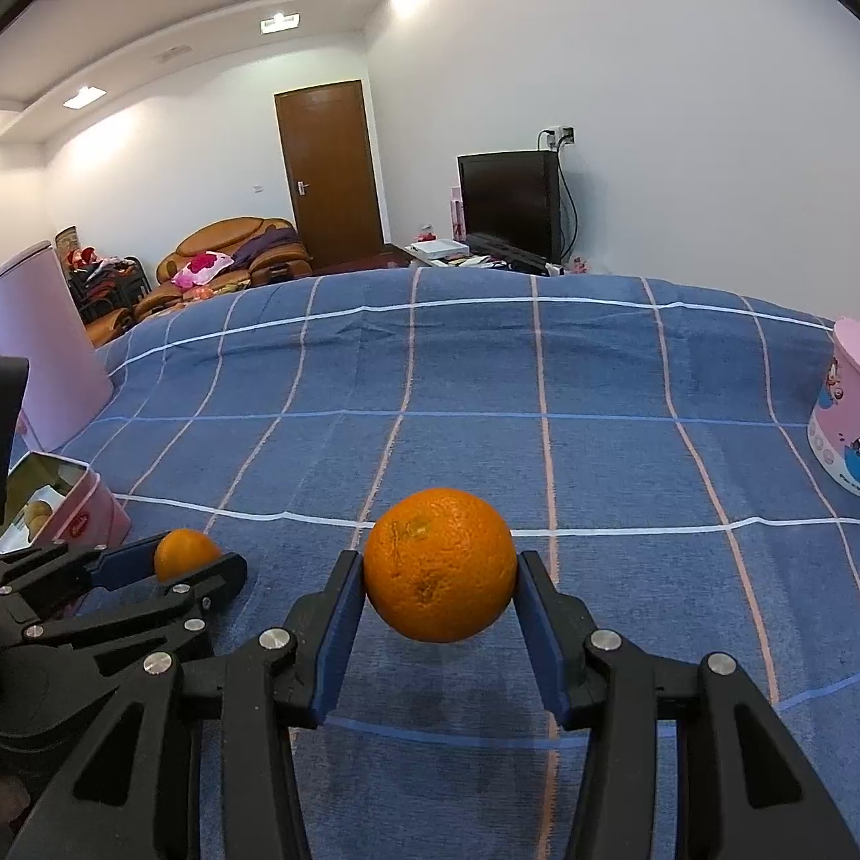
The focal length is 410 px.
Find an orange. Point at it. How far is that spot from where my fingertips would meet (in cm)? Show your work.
Where the fingertips would meet: pixel (438, 567), depth ≈ 12.9 cm
Orange: pixel (440, 554), depth ≈ 10.2 cm
Ahead = object depth - fingertip depth = 10.2 - 12.9 = -2.7 cm
Right of the fingertips ≈ 0.0 cm
Down from the fingertips ≈ -1.1 cm
Total distance = sqrt(ahead^2 + right^2 + down^2) = sqrt((-2.7)^2 + 0.0^2 + (-1.1)^2) = 2.9 cm
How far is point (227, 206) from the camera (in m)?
3.053
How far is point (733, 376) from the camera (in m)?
0.228
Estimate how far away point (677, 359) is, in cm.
23.9
